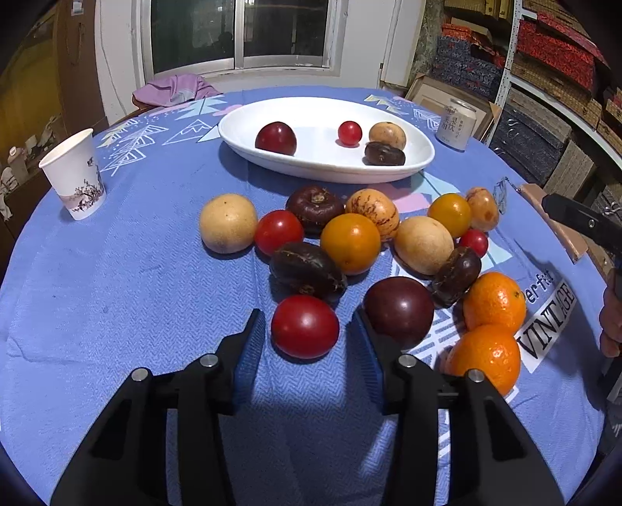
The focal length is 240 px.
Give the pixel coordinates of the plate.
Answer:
(421, 155)

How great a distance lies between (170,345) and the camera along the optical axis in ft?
0.363

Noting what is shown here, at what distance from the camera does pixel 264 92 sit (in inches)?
17.29

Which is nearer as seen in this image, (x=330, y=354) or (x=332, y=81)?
(x=330, y=354)

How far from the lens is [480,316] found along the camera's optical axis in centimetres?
11.0

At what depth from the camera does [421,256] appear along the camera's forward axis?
0.471 ft

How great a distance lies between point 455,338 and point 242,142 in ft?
0.900

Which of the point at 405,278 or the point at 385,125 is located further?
the point at 385,125

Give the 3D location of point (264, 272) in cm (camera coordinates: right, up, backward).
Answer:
(-2.7, -1.0, -15.0)

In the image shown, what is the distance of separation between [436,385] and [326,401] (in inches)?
2.37

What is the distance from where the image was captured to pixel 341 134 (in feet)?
0.824

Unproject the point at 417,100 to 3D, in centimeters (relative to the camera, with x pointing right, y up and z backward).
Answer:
(69.6, 99.0, -115.9)

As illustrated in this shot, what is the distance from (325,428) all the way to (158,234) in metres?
0.176

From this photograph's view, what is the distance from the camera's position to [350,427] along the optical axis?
0.093 metres

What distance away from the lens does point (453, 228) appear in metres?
0.158

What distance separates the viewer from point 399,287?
110 mm

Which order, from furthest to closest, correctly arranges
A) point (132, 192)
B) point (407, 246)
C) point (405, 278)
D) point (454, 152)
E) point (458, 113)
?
1. point (454, 152)
2. point (458, 113)
3. point (132, 192)
4. point (407, 246)
5. point (405, 278)

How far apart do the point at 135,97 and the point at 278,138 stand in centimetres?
103.1

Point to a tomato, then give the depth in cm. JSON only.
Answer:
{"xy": [304, 326], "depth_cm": 10.2}
